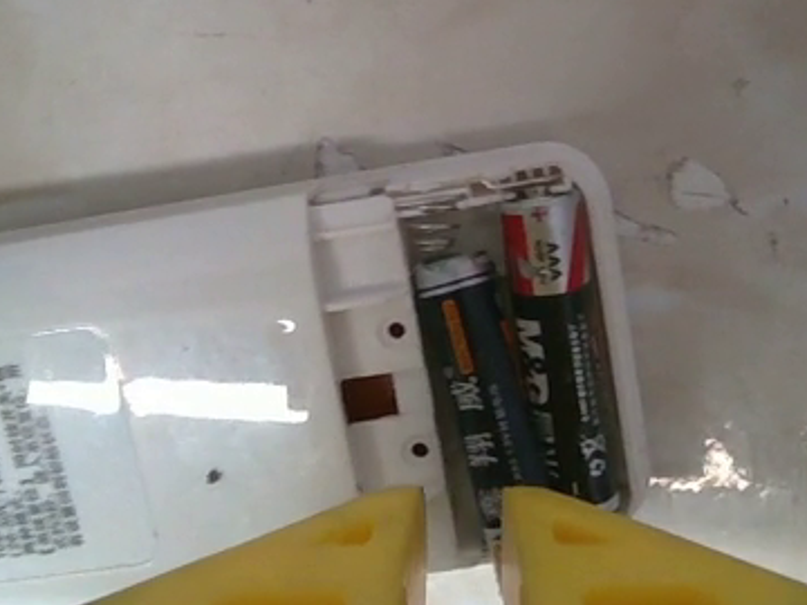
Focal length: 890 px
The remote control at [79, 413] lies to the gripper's left.
